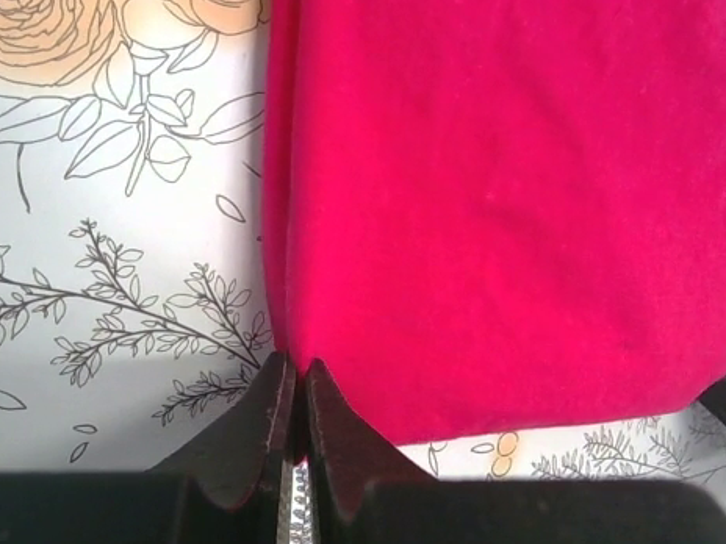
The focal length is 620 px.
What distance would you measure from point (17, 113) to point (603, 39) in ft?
0.525

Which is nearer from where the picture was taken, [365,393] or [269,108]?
[269,108]

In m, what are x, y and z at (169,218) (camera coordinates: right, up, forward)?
(-0.042, 0.012, 0.131)

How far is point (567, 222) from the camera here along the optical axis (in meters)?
0.192

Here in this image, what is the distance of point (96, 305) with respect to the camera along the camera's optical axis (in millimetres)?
125

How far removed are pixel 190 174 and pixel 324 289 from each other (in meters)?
0.041

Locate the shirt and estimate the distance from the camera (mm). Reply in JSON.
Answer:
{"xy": [518, 150], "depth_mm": 176}

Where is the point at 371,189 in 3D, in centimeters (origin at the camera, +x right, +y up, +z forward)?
(0.2, 2.0, 15.3)

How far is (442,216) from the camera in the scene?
0.546ft

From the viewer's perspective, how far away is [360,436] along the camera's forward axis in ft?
0.305

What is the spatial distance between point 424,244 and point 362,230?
2.1cm

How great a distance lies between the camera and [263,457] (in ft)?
0.274

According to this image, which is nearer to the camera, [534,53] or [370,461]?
[370,461]

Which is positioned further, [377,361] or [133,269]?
[377,361]

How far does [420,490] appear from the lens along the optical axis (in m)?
0.033

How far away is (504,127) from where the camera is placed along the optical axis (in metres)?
0.172

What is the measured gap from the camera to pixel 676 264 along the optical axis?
22.2 centimetres

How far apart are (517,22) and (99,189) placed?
11.6 cm
